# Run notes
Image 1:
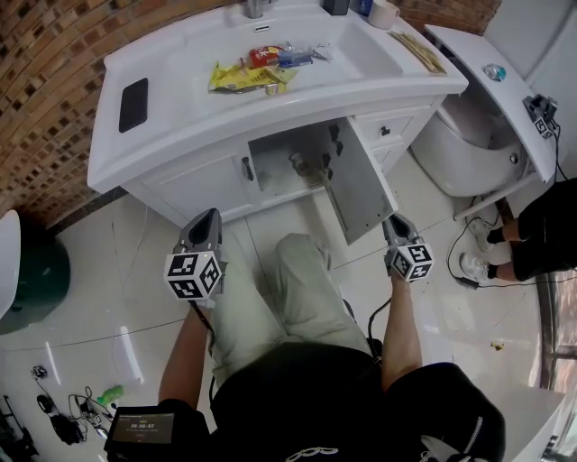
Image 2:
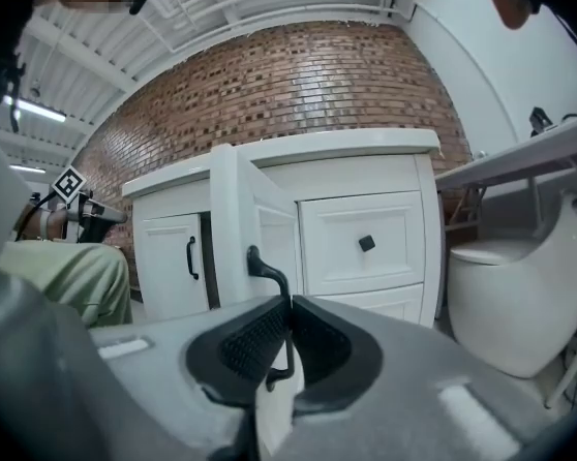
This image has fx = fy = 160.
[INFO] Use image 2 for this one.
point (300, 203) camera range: 35 centimetres.
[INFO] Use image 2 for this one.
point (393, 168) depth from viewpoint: 31 centimetres.
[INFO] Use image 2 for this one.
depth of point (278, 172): 36 centimetres.
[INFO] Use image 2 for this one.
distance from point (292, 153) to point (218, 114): 100 centimetres.
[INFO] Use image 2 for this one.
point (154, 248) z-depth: 44 centimetres.
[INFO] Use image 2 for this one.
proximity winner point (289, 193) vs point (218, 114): Point (289, 193).
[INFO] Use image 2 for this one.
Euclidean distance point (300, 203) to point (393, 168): 24 centimetres.
